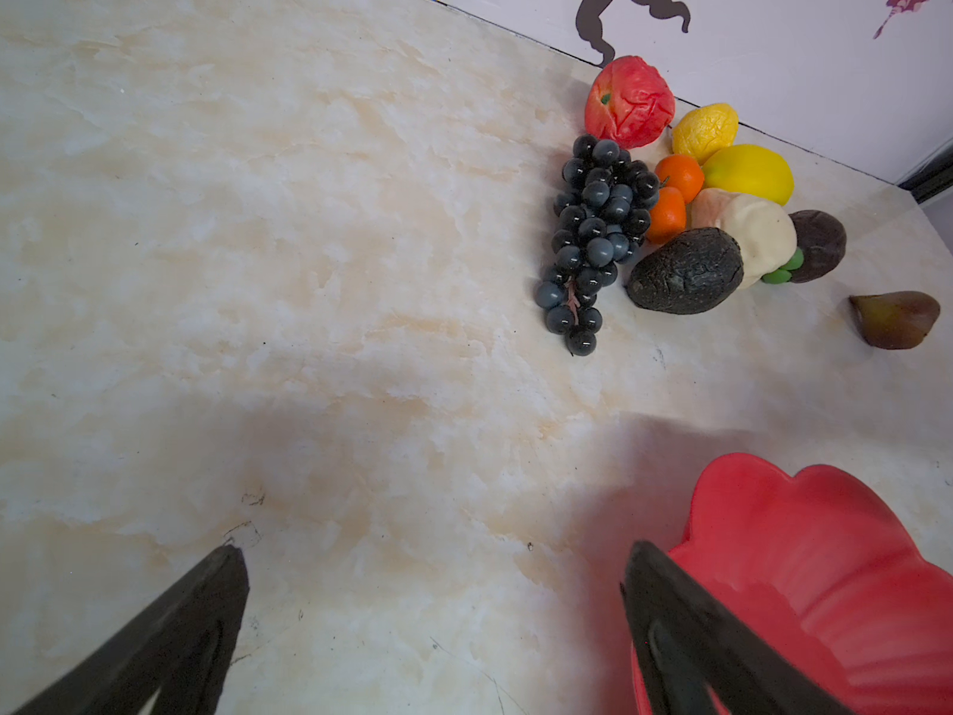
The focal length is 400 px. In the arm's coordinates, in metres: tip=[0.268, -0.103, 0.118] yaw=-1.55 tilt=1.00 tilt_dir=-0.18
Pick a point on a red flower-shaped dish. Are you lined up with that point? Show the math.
Red flower-shaped dish: at (844, 557)
Where the gripper would land, going straight down: (364, 573)
Gap right in the image ≈ 0.279 m
Gap up in the image ≈ 0.005 m
Image right, in the arm's axes = (cos(yaw), sin(yaw)) = (cos(-1.55), sin(-1.55)) = (0.021, -1.000)
Image up, in the arm's axes = (-sin(yaw), cos(yaw)) = (1.000, 0.021)
Move = gap right × image right + gap up × image up = 0.279 × (0.021, -1.000) + 0.005 × (1.000, 0.021) = (0.011, -0.279) m
Goal = tip + move = (0.268, -0.103) + (0.011, -0.279) = (0.279, -0.382) m
Length of the move = √(0.011² + (-0.279)²) = 0.279 m
Lined up (within 0.02 m)? 0.279 ≥ 0.02, so no
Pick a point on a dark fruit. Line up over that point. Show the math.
Dark fruit: at (818, 244)
Where the gripper would land, going straight down: (364, 573)
Gap right in the image ≈ 0.366 m
Gap up in the image ≈ 0.229 m
Image right, in the arm's axes = (cos(yaw), sin(yaw)) = (cos(-1.55), sin(-1.55)) = (0.021, -1.000)
Image up, in the arm's axes = (-sin(yaw), cos(yaw)) = (1.000, 0.021)
Move = gap right × image right + gap up × image up = 0.366 × (0.021, -1.000) + 0.229 × (1.000, 0.021) = (0.237, -0.361) m
Goal = tip + move = (0.268, -0.103) + (0.237, -0.361) = (0.505, -0.464) m
Length of the move = √(0.237² + (-0.361)²) = 0.432 m
Already lined up (within 0.02 m)? 0.432 ≥ 0.02, so no
